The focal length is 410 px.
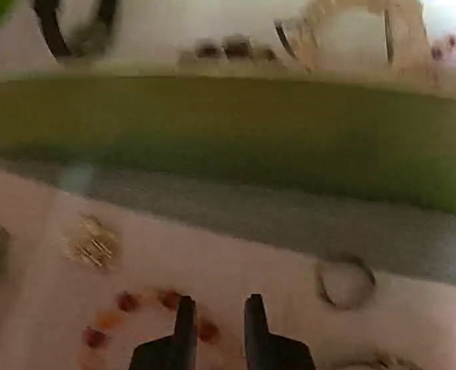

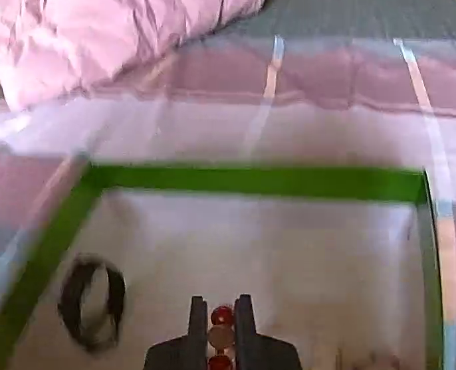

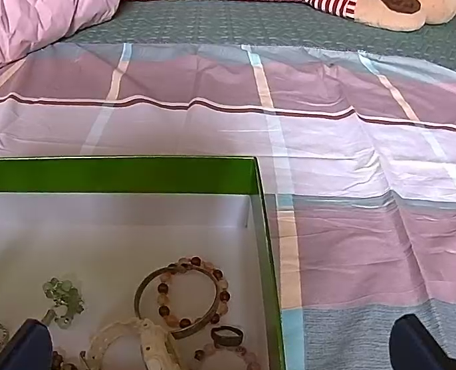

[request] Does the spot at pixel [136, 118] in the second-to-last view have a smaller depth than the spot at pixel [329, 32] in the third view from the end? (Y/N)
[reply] N
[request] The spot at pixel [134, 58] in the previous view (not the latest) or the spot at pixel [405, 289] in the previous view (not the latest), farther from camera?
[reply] the spot at pixel [134, 58] in the previous view (not the latest)
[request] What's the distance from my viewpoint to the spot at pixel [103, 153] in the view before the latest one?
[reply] 48.6 centimeters
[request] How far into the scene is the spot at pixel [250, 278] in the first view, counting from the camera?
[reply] 15.2 centimeters
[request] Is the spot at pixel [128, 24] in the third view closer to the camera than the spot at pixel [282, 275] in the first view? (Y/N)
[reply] N
